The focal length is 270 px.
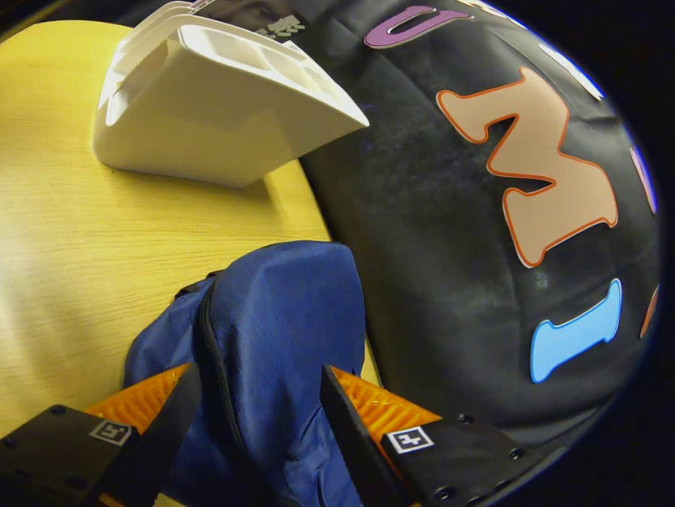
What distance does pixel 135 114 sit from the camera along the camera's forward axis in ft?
0.41

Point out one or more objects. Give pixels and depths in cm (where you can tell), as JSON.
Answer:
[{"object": "bookshelf", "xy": [208, 102], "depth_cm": 15.4}, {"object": "schoolbag", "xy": [281, 313]}, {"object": "book", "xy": [249, 5]}, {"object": "black cloth wall", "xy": [443, 232], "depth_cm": 46.2}, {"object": "yellow wooden table", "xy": [22, 232]}]

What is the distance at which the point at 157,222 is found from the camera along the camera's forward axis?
0.20m

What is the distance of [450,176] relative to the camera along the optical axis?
0.44 m

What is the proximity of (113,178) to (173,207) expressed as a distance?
7.4 centimetres

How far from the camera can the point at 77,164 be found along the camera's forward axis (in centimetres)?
12.3

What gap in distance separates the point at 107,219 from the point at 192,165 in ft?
0.41

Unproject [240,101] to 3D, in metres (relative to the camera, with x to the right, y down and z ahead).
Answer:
(-0.070, -0.144, 0.169)

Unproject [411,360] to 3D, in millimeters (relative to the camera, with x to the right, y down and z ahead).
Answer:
(173, 256, 507)

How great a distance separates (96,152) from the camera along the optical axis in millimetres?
139

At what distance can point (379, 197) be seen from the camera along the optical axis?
511 millimetres

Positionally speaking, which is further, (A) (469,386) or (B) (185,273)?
(A) (469,386)

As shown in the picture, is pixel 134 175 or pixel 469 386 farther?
pixel 469 386

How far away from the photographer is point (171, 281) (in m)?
0.19

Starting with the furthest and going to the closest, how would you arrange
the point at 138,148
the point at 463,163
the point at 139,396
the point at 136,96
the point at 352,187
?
the point at 352,187 > the point at 463,163 > the point at 138,148 > the point at 136,96 > the point at 139,396

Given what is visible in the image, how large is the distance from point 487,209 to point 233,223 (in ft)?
1.41

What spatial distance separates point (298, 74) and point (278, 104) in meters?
0.14

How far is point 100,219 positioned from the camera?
0.14m
